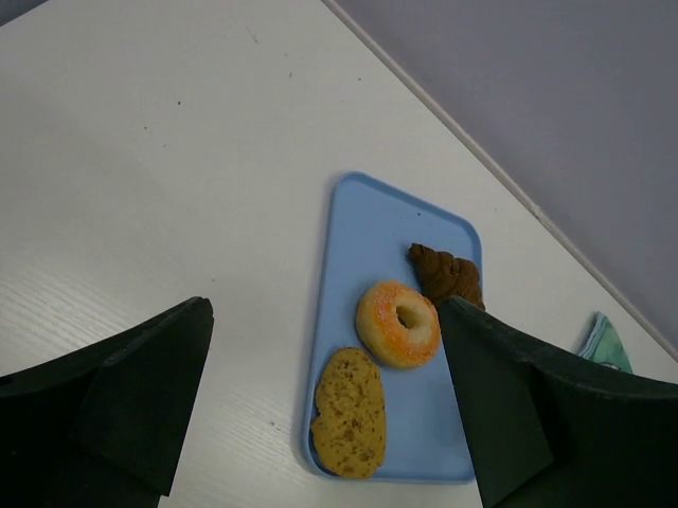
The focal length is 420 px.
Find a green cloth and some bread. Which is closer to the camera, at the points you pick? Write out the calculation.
Green cloth: pixel (604, 348), depth ≈ 61.5 cm
Bread: pixel (350, 425), depth ≈ 34.3 cm
Comparison: 34.3 < 61.5
Answer: bread
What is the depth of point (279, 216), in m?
0.398
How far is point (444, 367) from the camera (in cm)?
45.6
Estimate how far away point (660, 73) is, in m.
0.453
